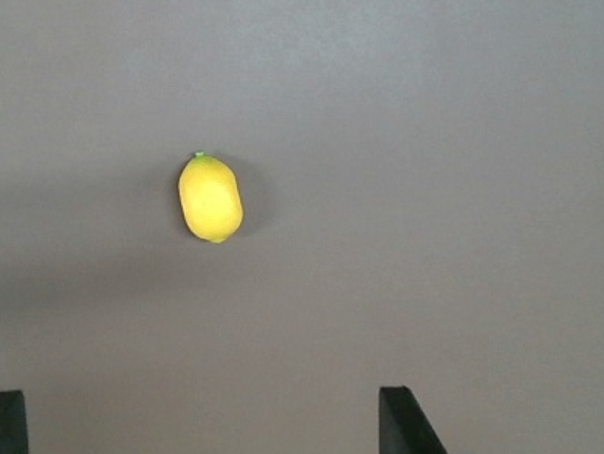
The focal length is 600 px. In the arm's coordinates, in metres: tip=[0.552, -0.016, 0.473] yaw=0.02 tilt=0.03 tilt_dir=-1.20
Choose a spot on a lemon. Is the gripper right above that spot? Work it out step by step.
Lemon: at (206, 183)
Going straight down, the gripper lands at: (224, 177)
Gap right in the picture ~ -0.018 m
Gap up in the picture ~ -0.005 m
Picture right, in the arm's axes = (cos(yaw), sin(yaw)) = (cos(0.02), sin(0.02)) = (1.000, 0.020)
Picture up, in the arm's axes = (-sin(yaw), cos(yaw)) = (-0.020, 1.000)
Move = gap right * picture right + gap up * picture up = -0.018 * (1.000, 0.020) + (-0.005) * (-0.020, 1.000) = (-0.018, -0.005) m
Goal = tip + move = (0.552, -0.016) + (-0.018, -0.005) = (0.534, -0.021) m
Distance to move = sqrt((-0.018)**2 + (-0.005)**2) = 0.019 m
Lined up (within 0.02 m)? 0.019 < 0.02, so yes
